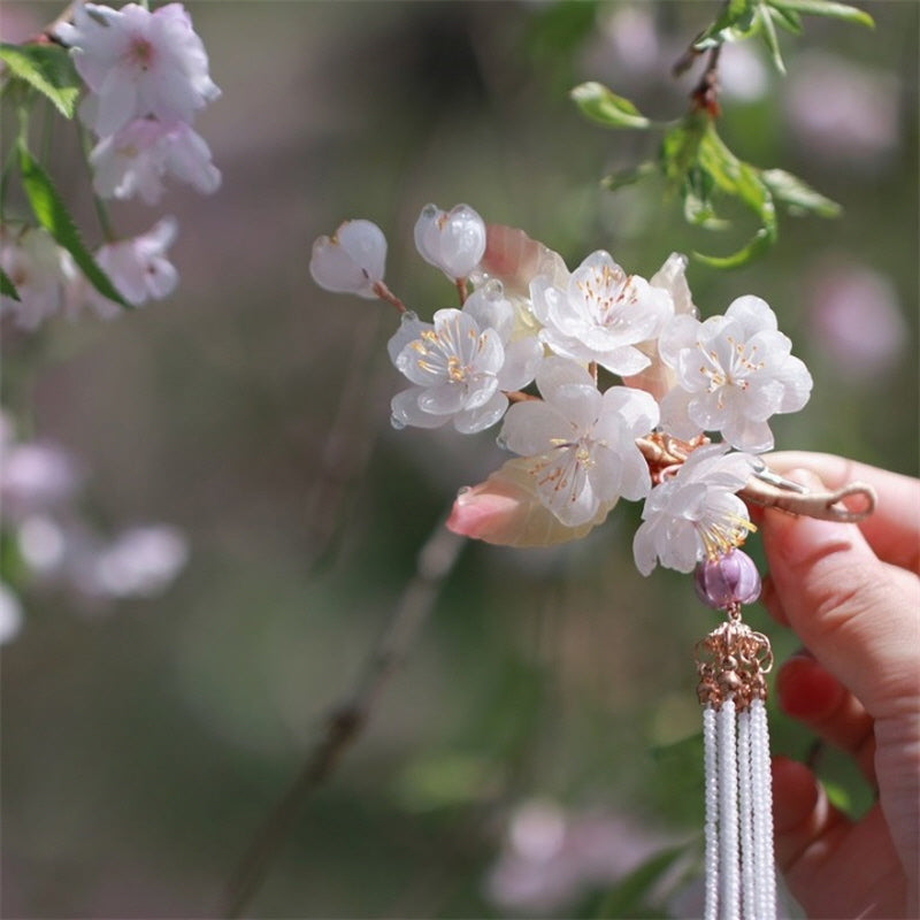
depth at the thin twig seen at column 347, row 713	43.2 centimeters
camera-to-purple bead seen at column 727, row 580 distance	29.0 centimeters
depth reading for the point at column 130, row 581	52.1 centimeters
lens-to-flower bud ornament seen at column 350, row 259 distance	29.7 centimeters
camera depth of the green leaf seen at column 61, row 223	30.4 centimeters
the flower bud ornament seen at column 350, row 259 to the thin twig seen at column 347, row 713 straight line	16.4 centimeters
